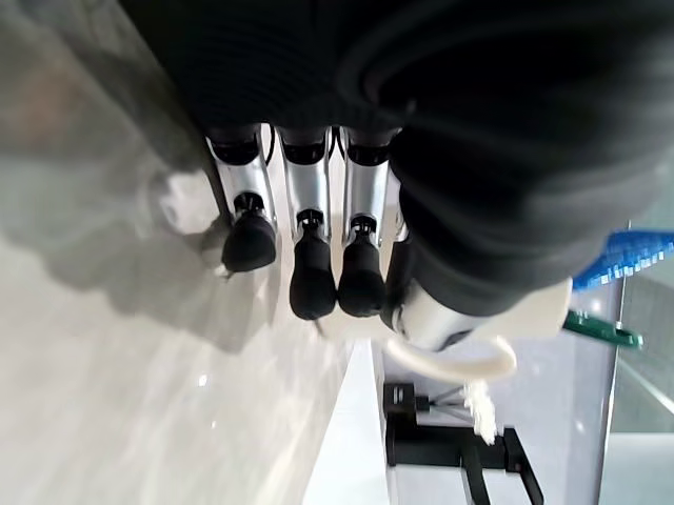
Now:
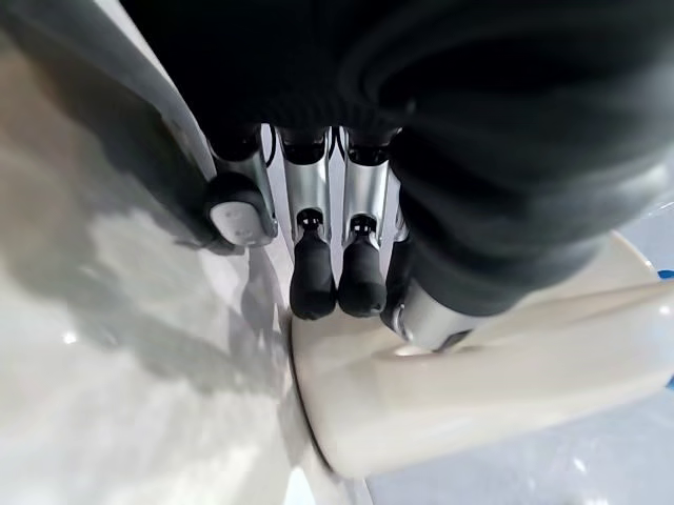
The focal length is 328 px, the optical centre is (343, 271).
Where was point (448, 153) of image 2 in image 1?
on the gripper
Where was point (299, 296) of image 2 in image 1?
on the gripper
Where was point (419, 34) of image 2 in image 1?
on the gripper
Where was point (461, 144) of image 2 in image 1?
on the gripper
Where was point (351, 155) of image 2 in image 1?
on the gripper
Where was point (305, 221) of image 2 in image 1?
on the gripper
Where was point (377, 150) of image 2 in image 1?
on the gripper
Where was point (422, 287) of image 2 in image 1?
on the gripper
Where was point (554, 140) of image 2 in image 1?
on the gripper
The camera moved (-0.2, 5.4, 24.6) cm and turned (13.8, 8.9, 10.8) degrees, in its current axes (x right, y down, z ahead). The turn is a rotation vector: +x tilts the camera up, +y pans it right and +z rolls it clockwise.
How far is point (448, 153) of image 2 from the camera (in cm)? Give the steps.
Same point in image 1: it moves with the camera, so can't triangulate
Estimated depth ≈ 5.8 cm
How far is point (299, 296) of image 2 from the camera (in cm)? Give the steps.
Same point in image 1: it moves with the camera, so can't triangulate
Estimated depth ≈ 12.6 cm
